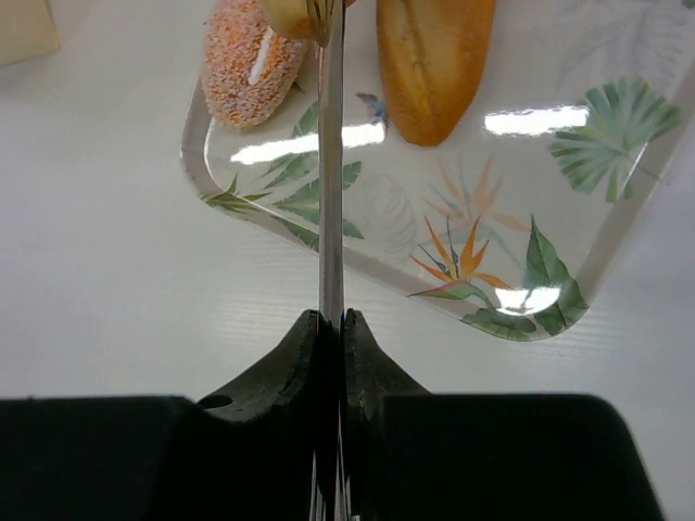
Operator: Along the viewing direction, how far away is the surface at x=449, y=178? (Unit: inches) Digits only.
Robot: 11.3
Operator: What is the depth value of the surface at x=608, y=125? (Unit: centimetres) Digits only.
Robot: 25.9
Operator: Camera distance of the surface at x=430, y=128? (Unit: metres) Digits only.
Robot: 0.257
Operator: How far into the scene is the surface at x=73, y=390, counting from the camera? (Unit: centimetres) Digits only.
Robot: 39.8
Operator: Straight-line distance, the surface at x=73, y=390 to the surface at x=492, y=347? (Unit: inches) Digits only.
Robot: 14.9
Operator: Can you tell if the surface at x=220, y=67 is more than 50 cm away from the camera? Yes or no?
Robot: no
